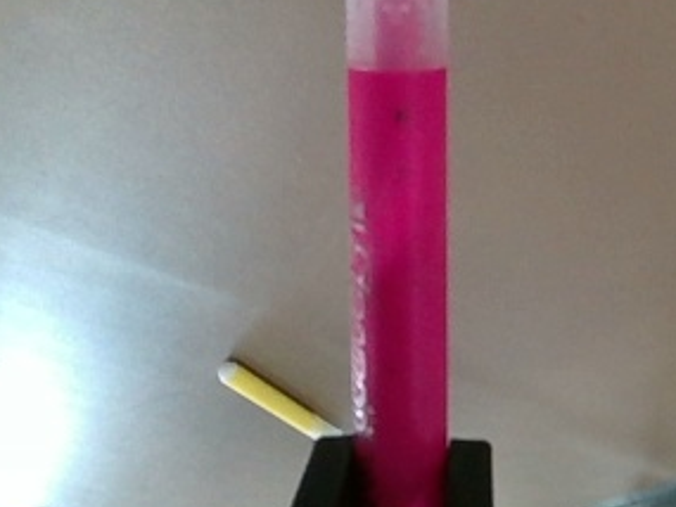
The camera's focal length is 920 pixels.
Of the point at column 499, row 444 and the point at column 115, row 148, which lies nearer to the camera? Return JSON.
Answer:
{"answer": "point at column 115, row 148"}
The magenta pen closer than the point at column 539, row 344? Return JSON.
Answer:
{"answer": true}
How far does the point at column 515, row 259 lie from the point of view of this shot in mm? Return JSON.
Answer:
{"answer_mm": 470}
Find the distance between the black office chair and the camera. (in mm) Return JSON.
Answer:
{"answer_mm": null}
